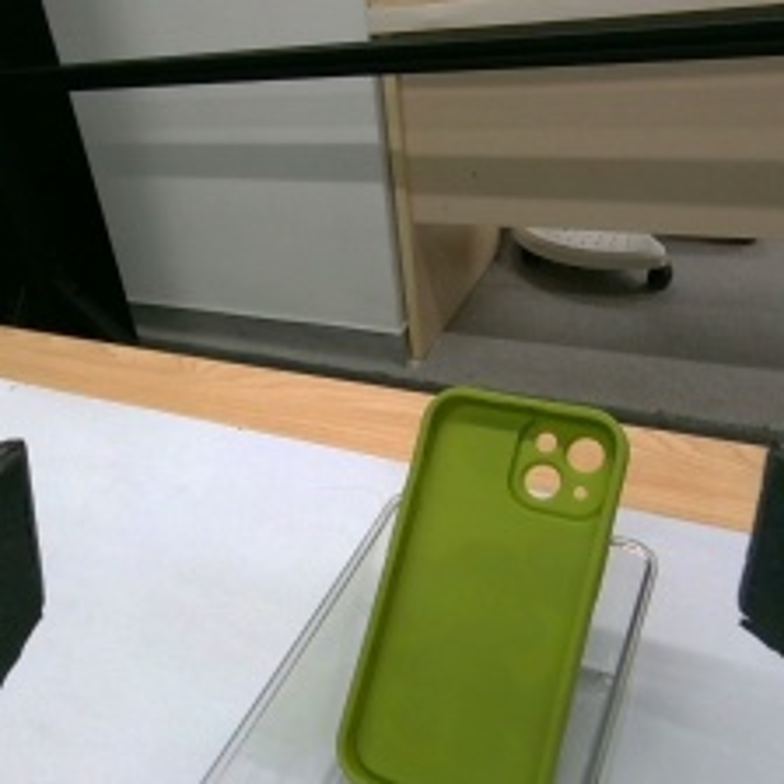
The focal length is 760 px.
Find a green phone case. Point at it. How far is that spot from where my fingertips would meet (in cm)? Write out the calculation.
Where the fingertips would meet: pixel (380, 463), depth ≈ 11.2 cm
Green phone case: pixel (488, 586), depth ≈ 27.7 cm
Forward = object depth - fingertip depth = 27.7 - 11.2 = 16.5 cm
Right of the fingertips ≈ 5.3 cm
Down from the fingertips ≈ 5.5 cm
Distance = √(forward² + right² + down²) = √(16.5² + 5.3² + 5.5²) = 18.2 cm
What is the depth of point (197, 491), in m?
0.44
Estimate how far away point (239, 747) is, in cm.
30.3
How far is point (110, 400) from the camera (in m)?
0.58
